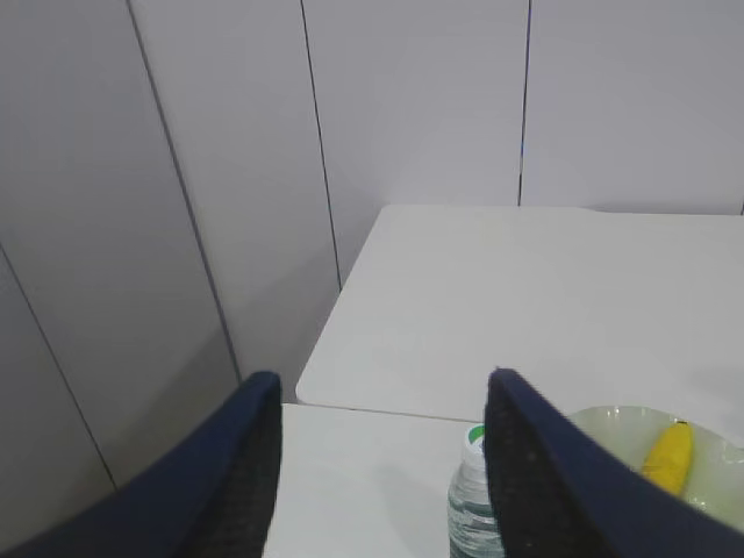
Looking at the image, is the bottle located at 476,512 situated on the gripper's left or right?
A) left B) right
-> B) right
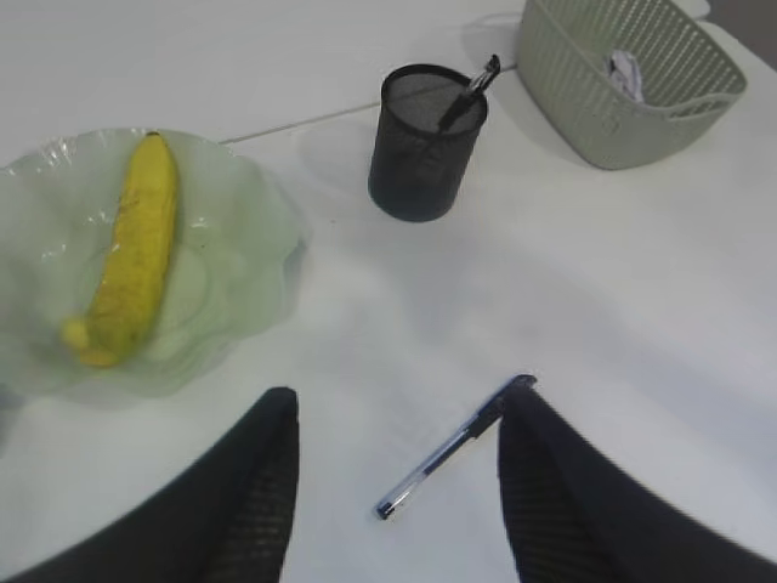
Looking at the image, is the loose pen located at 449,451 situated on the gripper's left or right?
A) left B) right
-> B) right
